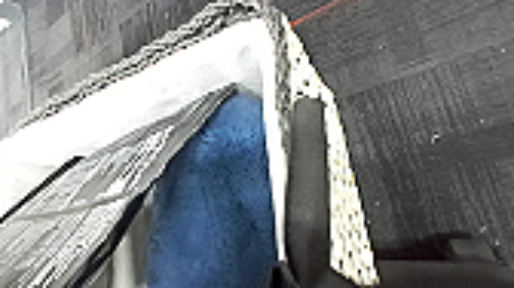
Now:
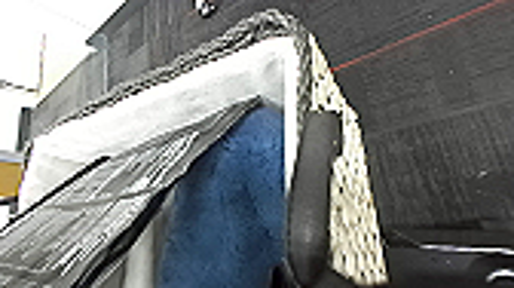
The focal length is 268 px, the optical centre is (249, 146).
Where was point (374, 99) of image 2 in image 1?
[323, 62]
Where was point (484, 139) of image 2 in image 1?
[436, 99]
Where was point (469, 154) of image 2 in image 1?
[421, 117]
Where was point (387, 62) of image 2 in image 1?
[334, 20]
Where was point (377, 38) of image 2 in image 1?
out of view
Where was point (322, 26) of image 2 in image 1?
out of view
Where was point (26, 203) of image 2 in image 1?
out of view
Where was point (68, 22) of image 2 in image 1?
out of view
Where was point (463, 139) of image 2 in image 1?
[415, 101]
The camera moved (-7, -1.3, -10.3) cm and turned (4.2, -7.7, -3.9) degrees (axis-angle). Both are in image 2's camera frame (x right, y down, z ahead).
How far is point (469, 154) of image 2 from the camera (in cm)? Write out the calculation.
Match in image 1: (421, 117)
Lens distortion: small
Without the rotation = (421, 117) rotated by (-4.2, 7.7, 3.9) degrees = (477, 149)
Shift in x = 477 − 469 = 8 px, too small to triangulate
Depth ≈ 62.9 cm
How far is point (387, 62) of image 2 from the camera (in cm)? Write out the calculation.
Match in image 1: (334, 20)
Lens distortion: small
Without the rotation = (334, 20) rotated by (-4.2, 7.7, 3.9) degrees = (380, 44)
Shift in y = 44 − 62 = -18 px
Pixels from centre = 44 − 146 = -102 px
Depth = (focal length × move down − pixels from centre × move ahead) ÷ shift = (268 × (-1.3) − (-102) × (-10.3)) ÷ (-18) = (-348.4 − 1050.6) ÷ (-18) = -1399 ÷ (-18) = 77.7 cm
